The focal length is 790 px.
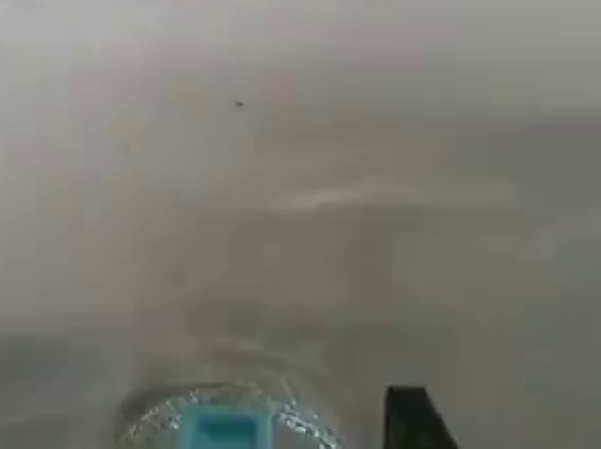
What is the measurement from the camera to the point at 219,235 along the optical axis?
0.750 ft

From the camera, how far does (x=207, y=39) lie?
21.3cm

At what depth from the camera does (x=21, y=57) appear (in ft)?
0.694

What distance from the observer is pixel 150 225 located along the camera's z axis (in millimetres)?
227

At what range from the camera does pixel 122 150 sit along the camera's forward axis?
0.220 metres

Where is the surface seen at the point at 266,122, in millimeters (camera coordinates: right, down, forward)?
(-10, -29, 220)

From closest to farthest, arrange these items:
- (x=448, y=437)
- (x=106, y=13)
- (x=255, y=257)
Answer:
(x=448, y=437) → (x=106, y=13) → (x=255, y=257)

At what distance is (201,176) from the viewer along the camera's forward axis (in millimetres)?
224

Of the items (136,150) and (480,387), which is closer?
(136,150)

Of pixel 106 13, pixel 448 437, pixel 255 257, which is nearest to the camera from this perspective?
pixel 448 437

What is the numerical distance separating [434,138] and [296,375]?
81mm

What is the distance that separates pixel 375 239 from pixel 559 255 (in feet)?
0.170

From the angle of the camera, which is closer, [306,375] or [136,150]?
[136,150]

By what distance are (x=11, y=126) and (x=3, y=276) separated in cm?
4.6

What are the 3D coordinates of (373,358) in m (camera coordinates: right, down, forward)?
(0.021, 0.039, 0.241)

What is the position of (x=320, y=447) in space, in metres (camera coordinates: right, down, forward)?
(0.005, 0.068, 0.249)

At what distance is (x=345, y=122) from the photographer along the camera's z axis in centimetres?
22.1

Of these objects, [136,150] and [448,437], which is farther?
[136,150]

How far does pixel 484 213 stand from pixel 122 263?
105 millimetres

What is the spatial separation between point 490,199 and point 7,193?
5.47 inches

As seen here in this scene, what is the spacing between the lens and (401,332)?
23.9 cm

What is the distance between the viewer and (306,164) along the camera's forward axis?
22.4 centimetres

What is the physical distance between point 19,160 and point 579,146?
0.518 ft
